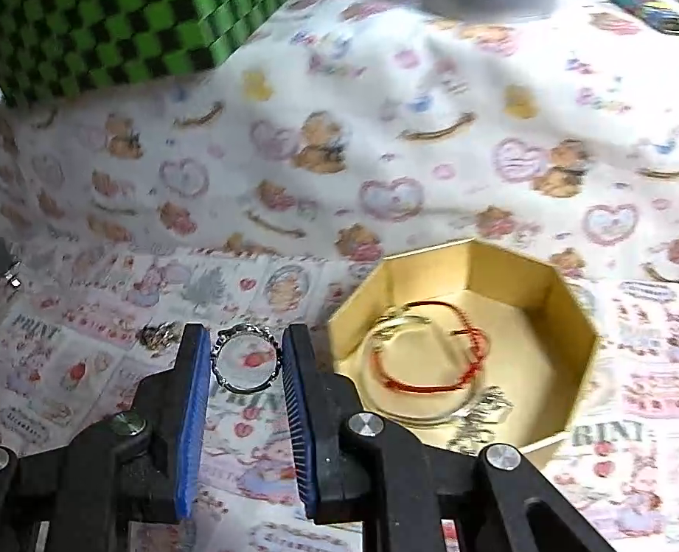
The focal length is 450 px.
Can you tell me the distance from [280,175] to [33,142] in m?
0.202

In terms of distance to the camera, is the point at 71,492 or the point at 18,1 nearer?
the point at 71,492

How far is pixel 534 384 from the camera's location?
0.208m

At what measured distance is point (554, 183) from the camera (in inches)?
8.57

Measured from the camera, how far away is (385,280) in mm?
239

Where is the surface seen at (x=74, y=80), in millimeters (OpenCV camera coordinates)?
(-146, -109, 205)

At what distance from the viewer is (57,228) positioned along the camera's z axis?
347mm

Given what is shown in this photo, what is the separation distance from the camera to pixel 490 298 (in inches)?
9.90

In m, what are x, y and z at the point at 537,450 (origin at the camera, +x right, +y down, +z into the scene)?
(0.077, 0.066, 0.151)

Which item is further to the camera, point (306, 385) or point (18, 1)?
point (18, 1)

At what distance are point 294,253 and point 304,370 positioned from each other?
203mm

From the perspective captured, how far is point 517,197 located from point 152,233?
0.254 metres

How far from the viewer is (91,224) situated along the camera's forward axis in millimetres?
328

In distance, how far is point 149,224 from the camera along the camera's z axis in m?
0.312

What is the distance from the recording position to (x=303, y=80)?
0.678 feet

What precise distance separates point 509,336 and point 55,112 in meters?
0.318

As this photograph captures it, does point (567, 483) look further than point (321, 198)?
No

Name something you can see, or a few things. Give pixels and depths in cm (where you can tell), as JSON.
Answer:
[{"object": "small dark metallic trinket", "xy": [161, 336], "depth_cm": 26.1}, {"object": "cloth-covered tabletop", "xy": [504, 166], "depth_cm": 21.9}, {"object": "silver ring", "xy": [242, 362]}, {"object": "red cord bracelet", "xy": [438, 351]}, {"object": "green-and-black checkered box", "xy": [113, 4], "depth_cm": 16.6}]
